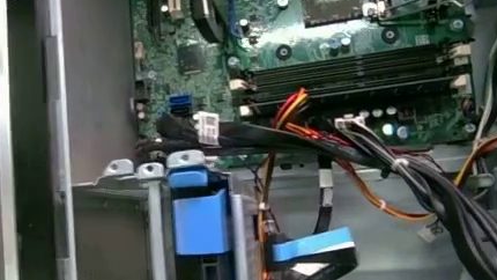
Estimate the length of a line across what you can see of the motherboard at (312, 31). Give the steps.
Actual size ~ 24.8 cm
Opposite edges: (134, 31), (472, 31)
Size in pixels = 472 - 134 = 338 px
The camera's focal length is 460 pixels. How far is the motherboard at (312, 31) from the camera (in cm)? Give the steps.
Distance from the camera = focal length * actual size / size in pixels = 460 * 24.8 / 338 = 33.8 cm
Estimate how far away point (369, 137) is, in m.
0.275
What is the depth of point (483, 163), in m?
0.286
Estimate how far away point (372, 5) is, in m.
0.324
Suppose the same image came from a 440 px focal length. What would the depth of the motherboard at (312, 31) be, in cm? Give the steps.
Distance from the camera = focal length * actual size / size in pixels = 440 * 24.8 / 338 = 32.3 cm
